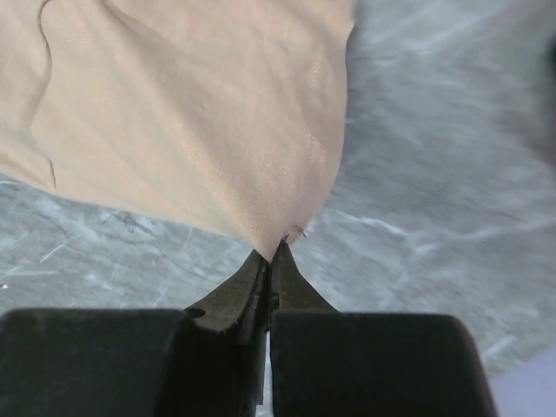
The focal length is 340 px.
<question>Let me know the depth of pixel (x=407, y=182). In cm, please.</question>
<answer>23.5 cm</answer>
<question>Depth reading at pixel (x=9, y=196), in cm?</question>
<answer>24.4 cm</answer>
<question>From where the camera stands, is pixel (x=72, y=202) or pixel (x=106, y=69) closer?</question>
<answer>pixel (x=106, y=69)</answer>
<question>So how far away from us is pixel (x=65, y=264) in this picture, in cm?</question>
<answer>27.4 cm</answer>
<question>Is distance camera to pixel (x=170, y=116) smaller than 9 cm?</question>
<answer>nope</answer>
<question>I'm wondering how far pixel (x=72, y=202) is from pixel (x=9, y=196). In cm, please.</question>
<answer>4.6 cm</answer>
